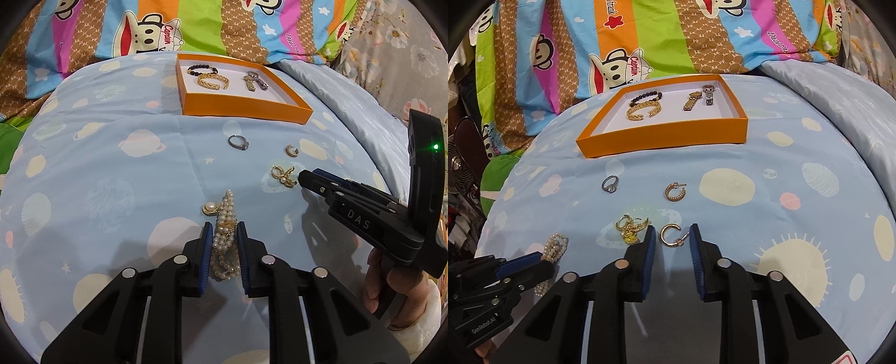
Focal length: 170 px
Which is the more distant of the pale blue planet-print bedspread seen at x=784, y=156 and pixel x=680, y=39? pixel x=680, y=39
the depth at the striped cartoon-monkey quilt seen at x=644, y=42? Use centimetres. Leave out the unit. 39.6
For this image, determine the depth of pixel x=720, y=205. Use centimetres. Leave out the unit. 13.5
